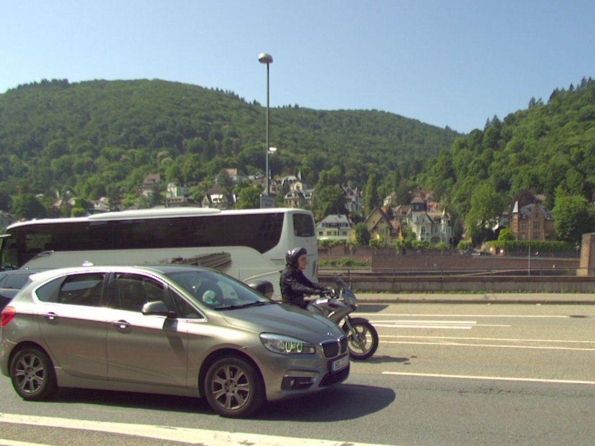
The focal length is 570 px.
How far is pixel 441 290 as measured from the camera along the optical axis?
23.1 m

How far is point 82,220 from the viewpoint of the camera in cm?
2376

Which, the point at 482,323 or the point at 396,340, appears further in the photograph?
the point at 482,323

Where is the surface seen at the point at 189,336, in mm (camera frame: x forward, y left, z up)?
(5872, 1080, -1126)

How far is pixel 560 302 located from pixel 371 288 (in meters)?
7.80

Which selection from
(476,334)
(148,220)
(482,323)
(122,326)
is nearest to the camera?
(122,326)

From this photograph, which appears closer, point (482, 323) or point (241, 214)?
point (482, 323)

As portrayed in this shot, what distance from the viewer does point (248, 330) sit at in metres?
5.67

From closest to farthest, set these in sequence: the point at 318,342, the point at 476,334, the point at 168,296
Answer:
the point at 318,342, the point at 168,296, the point at 476,334

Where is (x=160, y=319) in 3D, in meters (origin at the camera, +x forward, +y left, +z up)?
(6.14, 1.43, -1.00)

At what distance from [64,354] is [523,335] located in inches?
362

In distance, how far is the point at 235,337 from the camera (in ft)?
18.6

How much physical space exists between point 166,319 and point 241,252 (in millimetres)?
14127

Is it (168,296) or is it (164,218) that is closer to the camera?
(168,296)

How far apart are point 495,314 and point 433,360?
10.1 meters

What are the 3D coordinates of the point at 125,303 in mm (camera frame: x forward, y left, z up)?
(6984, 2029, -939)

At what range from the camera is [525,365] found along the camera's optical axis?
810 cm

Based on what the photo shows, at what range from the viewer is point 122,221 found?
22.2m

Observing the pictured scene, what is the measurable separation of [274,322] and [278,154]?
1996 centimetres

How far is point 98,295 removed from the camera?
819 cm

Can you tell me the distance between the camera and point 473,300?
67.4 ft

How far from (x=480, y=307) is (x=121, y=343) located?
1602 cm

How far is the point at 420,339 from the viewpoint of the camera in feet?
37.4
